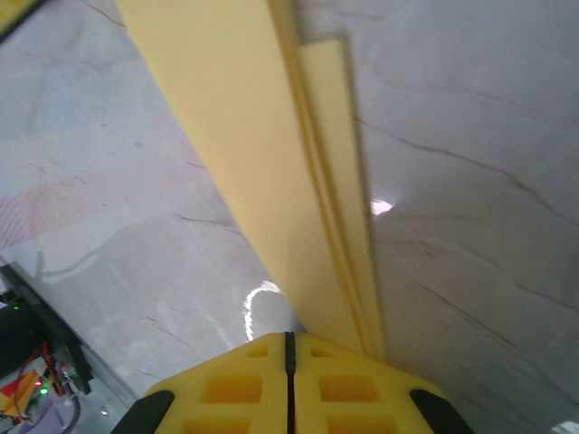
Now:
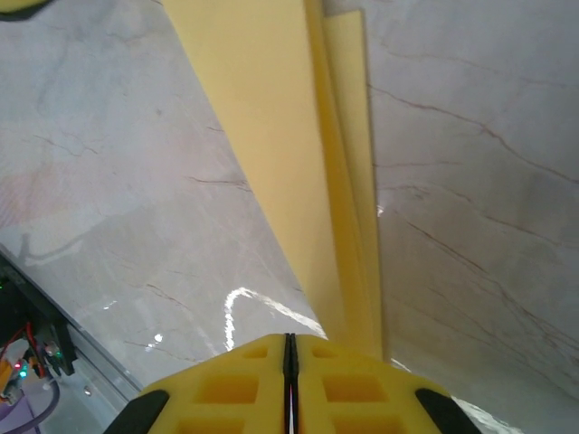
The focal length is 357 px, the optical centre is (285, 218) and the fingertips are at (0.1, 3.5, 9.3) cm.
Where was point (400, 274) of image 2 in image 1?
[412, 339]
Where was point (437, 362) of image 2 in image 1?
out of view
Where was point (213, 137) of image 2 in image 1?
[194, 174]
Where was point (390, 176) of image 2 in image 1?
[392, 229]
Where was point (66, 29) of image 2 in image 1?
[40, 56]
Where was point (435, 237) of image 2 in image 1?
[454, 303]
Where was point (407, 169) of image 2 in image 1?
[414, 222]
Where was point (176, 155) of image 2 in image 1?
[160, 190]
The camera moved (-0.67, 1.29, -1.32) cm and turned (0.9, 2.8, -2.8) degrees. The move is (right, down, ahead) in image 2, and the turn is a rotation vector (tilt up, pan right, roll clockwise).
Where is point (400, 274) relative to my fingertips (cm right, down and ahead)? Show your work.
In image 1: (412, 339)
Lens distortion: small
Corrected for the turn = (412, 339) rotated by (-0.9, -2.8, 2.8) degrees = (387, 349)
Disparity in y = 349 − 274 = 75 px
Pixels from centre = 349 − 218 = 131 px
Depth = (focal length × move down − pixels from centre × move ahead) ÷ disparity = (357 × 1.29 − 131 × (-1.32)) ÷ 75 = (460.53 − (-172.92)) ÷ 75 = 633.45 ÷ 75 = 8.4 cm
Right of the camera = (x − centre x) × depth ÷ focal length = (400 − 285) × 8.4 ÷ 357 = 2.7 cm
Down from the camera = (y − centre y) × depth ÷ focal length = (274 − 218) × 8.4 ÷ 357 = 1.3 cm
Offset = (right, down, depth) − fingertips = (2.7, 1.3, 8.4) − (0.1, 3.5, 9.3) = (2.6, -2.2, -0.9) cm
Between the fingers? no
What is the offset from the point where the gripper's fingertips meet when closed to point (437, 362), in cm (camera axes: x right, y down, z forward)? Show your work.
In image 1: out of view, so can't triangulate
Depth by eye ≈ 8.5 cm
Right of the camera = (x − centre x) × depth ÷ focal length = (437 − 285) × 8.5 ÷ 357 = 3.6 cm
Down from the camera = (y − centre y) × depth ÷ focal length = (362 − 218) × 8.5 ÷ 357 = 3.4 cm
Offset = (right, down, depth) − fingertips = (3.6, 3.4, 8.5) − (0.1, 3.5, 9.3) = (3.5, -0.1, -0.8) cm
Between the fingers? maybe
